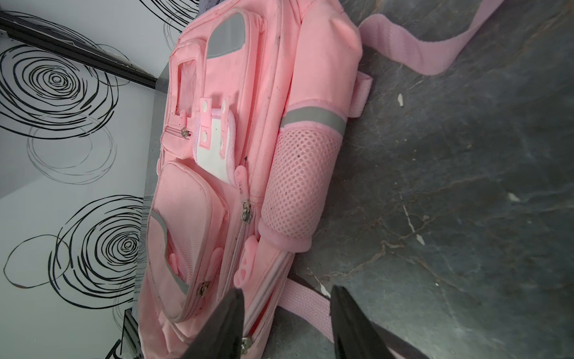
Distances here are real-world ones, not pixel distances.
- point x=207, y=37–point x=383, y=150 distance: 26.0 centimetres
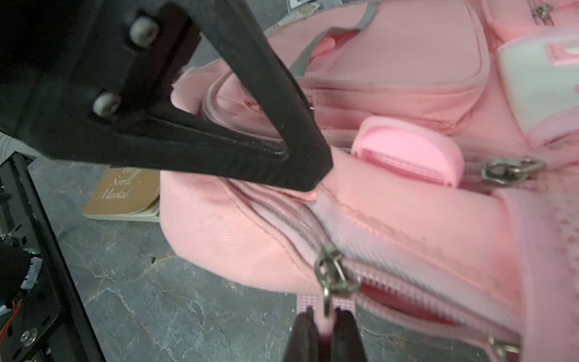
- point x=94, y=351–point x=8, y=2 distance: 35.3 centimetres
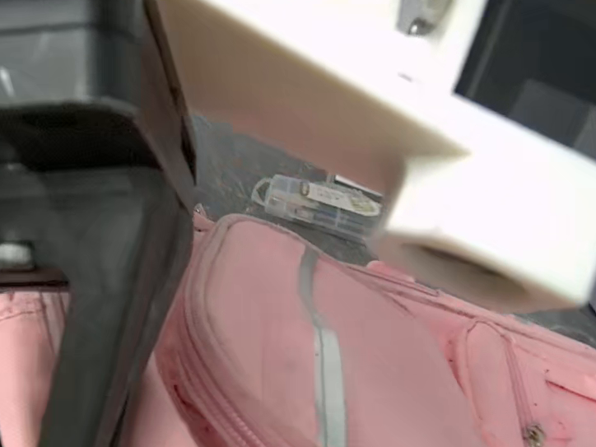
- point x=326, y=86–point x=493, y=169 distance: 2.8 centimetres
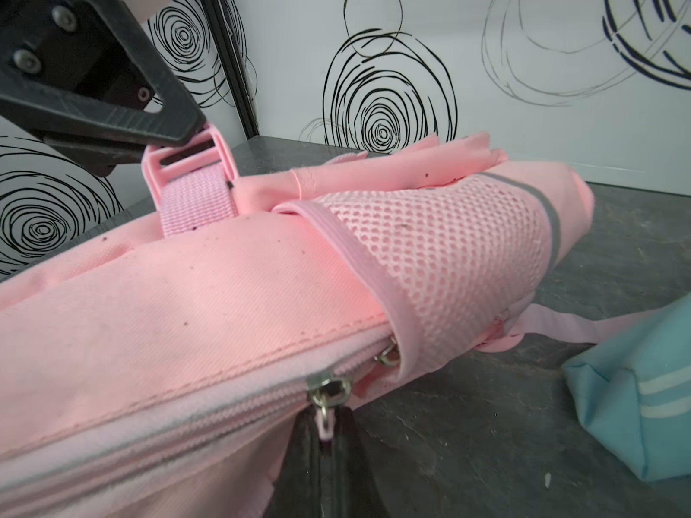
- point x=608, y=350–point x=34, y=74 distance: 35.1 centimetres
